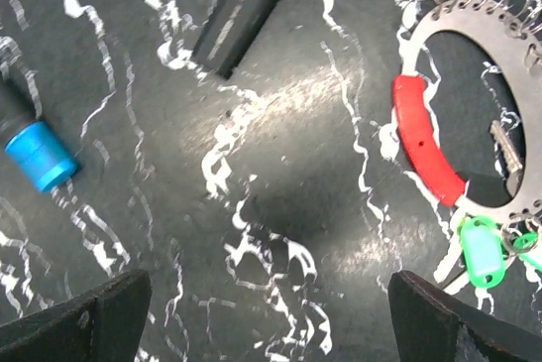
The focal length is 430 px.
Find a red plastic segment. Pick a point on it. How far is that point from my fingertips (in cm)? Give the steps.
Where the fingertips would meet: pixel (267, 279), depth ≈ 14.9 cm
Red plastic segment: pixel (430, 164), depth ≈ 25.0 cm
Forward = object depth - fingertip depth = 25.0 - 14.9 = 10.1 cm
Right of the fingertips ≈ 9.0 cm
Down from the fingertips ≈ -5.5 cm
Straight-line distance = sqrt(forward^2 + right^2 + down^2) = sqrt(10.1^2 + 9.0^2 + (-5.5)^2) = 14.6 cm
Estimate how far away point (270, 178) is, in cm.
26.3
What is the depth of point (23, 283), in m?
0.276
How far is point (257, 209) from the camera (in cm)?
26.6
